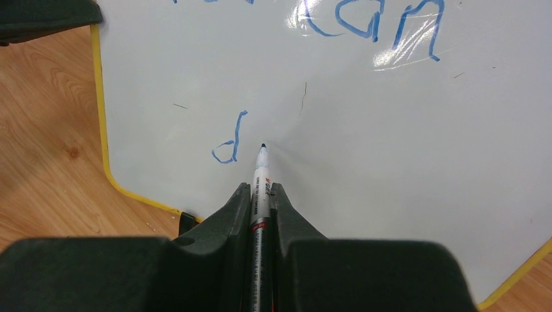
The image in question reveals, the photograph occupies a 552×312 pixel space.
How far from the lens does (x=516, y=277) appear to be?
204 mm

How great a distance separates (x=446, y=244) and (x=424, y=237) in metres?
0.016

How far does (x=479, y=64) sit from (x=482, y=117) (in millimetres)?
31

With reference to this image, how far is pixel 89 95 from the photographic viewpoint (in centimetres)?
34.6

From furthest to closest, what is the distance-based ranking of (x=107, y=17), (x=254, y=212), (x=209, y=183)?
(x=209, y=183) → (x=107, y=17) → (x=254, y=212)

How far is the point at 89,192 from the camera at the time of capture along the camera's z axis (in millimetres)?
296

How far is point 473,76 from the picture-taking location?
154 millimetres

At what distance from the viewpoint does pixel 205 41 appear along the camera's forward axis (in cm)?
18.0

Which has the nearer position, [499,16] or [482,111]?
[499,16]

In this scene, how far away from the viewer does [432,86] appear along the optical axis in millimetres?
160

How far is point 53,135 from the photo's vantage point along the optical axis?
323 mm

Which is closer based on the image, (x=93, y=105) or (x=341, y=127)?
(x=341, y=127)

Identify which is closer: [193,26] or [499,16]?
[499,16]

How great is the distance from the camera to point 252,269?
9.3cm

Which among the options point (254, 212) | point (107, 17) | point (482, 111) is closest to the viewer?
point (254, 212)

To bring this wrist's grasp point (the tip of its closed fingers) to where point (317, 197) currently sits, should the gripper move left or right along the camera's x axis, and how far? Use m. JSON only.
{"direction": "right", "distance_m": 0.039}

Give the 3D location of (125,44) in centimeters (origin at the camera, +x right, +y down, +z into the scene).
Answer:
(-10.2, -7.6, 19.3)

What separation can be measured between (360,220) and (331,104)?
3.70 inches

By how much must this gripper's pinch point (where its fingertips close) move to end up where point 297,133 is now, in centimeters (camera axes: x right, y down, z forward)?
(2.2, -3.4, 4.5)

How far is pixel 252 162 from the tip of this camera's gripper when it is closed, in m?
0.066

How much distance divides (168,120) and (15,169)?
9.02 inches

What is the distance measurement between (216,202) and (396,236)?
0.146m

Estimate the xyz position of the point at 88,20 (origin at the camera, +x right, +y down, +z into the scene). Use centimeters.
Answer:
(-12.3, -8.9, 18.4)

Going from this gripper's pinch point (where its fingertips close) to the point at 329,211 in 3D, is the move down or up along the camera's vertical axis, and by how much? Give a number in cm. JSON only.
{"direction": "down", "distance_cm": 2.5}

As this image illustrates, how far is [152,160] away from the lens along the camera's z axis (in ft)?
0.767

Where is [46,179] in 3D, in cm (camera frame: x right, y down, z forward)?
(-24.8, 2.7, 30.2)

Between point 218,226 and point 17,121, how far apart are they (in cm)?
38.0
